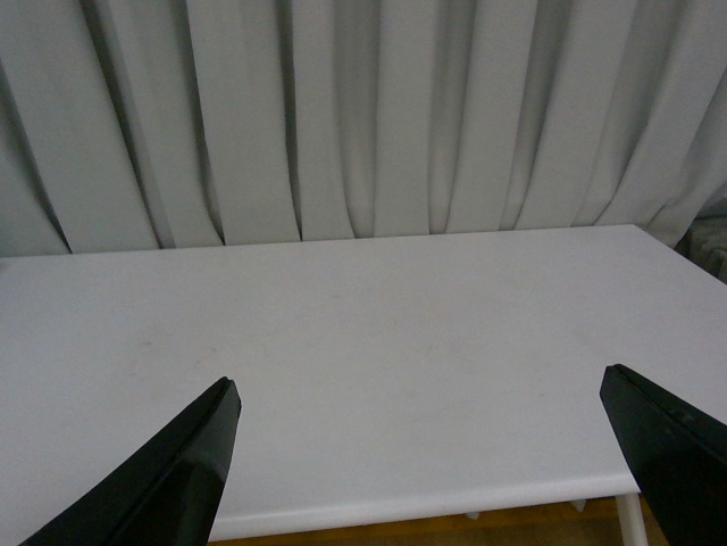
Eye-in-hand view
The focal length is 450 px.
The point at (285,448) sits 15.8 inches from the camera.
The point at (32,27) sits 19.9 inches from the camera.
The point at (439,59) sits 22.4 inches from the camera.
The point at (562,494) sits 14.2 inches from the camera.
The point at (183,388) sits 18.4 inches from the camera.
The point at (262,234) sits 26.5 inches from the camera.
